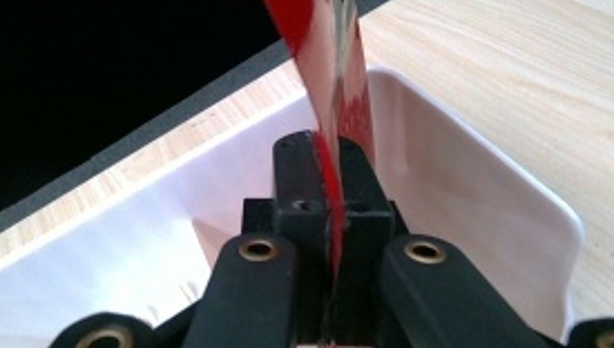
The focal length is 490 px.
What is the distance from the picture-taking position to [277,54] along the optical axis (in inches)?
49.45

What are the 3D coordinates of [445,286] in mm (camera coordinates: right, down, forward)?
(17, 14, 65)

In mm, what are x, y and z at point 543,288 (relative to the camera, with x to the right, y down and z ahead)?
(91, 44, 200)

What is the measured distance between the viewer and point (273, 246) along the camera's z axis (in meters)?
0.073

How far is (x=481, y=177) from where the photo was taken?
20.7 centimetres

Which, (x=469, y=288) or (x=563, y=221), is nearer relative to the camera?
(x=469, y=288)

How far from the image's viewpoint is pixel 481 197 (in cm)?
21.4

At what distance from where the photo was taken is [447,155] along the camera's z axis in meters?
0.222

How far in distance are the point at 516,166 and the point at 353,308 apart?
0.128 meters

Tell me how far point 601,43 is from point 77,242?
1.155ft

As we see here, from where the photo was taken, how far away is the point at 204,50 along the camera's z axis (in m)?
1.175

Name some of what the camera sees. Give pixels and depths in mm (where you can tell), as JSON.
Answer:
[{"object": "packet", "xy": [318, 3]}, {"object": "tray", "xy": [483, 204], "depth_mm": 216}]

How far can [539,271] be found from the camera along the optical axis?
0.199 m

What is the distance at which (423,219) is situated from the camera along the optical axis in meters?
0.271

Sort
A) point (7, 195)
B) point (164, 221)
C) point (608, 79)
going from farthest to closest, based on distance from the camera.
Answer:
point (7, 195) > point (608, 79) > point (164, 221)

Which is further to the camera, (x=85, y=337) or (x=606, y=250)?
(x=606, y=250)

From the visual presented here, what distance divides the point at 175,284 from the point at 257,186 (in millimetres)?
74

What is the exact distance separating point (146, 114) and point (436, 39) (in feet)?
3.170
